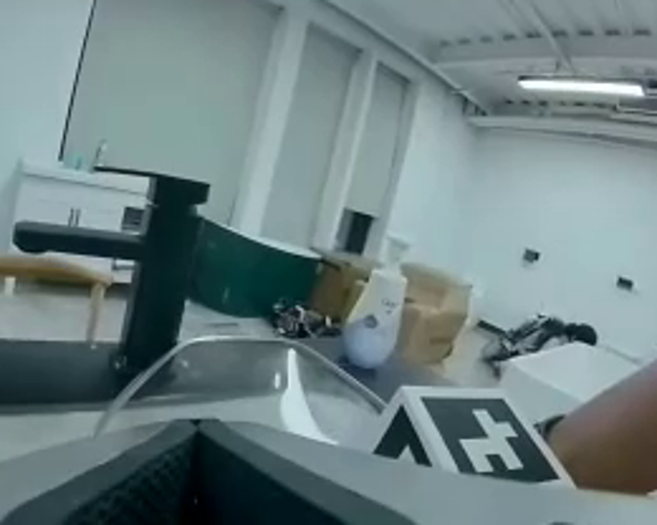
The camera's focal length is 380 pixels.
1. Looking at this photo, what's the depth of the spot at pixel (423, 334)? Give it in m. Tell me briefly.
The spot at pixel (423, 334) sits about 2.77 m away.
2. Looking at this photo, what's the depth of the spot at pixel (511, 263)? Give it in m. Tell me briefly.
The spot at pixel (511, 263) sits about 4.95 m away.
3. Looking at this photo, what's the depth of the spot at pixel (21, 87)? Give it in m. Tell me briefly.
The spot at pixel (21, 87) sits about 1.73 m away.
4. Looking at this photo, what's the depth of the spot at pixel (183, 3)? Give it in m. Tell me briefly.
The spot at pixel (183, 3) sits about 2.39 m away.
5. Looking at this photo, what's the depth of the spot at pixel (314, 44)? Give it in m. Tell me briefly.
The spot at pixel (314, 44) sits about 3.31 m away.
